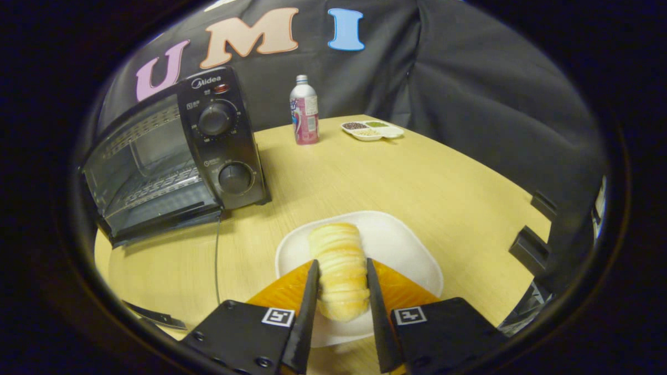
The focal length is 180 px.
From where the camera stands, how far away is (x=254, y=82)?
50.0 cm

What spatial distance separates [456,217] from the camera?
0.20 meters

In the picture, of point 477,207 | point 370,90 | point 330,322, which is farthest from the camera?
point 370,90

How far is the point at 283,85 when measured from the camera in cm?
55.1

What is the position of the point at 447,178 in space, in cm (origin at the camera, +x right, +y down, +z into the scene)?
(20.0, -2.1, 27.5)

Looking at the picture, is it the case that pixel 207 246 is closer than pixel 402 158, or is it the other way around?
pixel 207 246

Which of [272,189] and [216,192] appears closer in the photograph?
[216,192]

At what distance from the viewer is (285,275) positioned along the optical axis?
113mm

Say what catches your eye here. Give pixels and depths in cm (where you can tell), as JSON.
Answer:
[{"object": "pale ridged bread roll", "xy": [341, 264], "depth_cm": 12.5}, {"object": "white plate", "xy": [408, 254], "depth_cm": 15.0}, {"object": "black toaster oven", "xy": [175, 154]}, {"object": "table", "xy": [429, 176], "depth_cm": 28.4}]

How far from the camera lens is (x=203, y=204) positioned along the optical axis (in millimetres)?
190

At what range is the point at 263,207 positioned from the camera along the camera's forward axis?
0.24m

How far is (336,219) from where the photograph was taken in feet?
0.63

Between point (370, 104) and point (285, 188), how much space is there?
0.68 m

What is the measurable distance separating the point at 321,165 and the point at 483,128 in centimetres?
70.4

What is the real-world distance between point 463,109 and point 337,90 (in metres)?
0.55

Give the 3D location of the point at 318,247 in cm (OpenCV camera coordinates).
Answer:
(-1.4, 5.9, 14.8)

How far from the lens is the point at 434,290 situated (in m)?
0.11

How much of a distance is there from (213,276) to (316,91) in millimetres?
721
